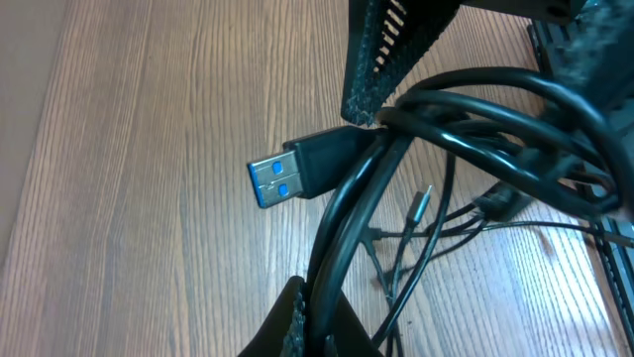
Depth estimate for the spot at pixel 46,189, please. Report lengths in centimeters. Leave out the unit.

47

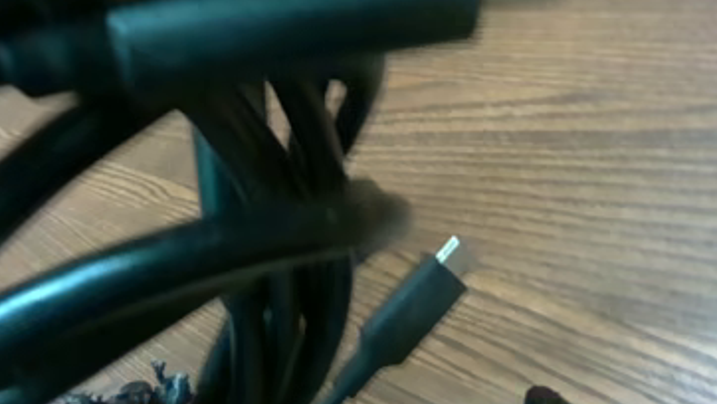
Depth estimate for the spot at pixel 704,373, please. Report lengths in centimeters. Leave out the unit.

28

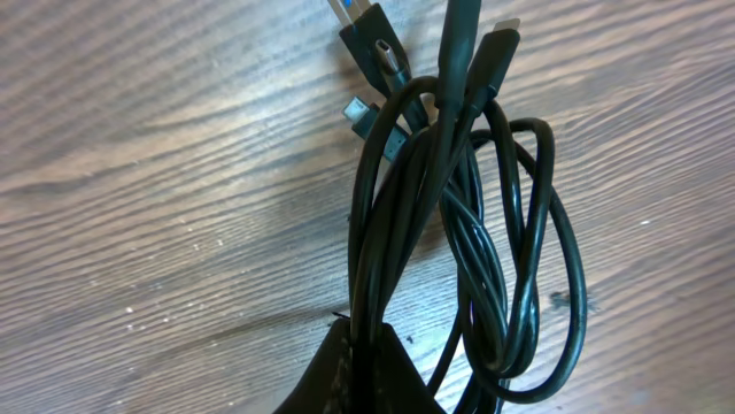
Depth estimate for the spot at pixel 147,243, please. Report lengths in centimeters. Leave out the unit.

19

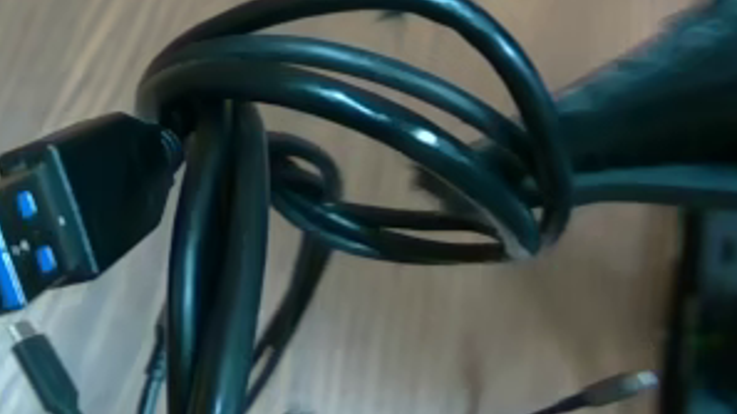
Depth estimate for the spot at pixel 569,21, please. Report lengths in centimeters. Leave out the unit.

55

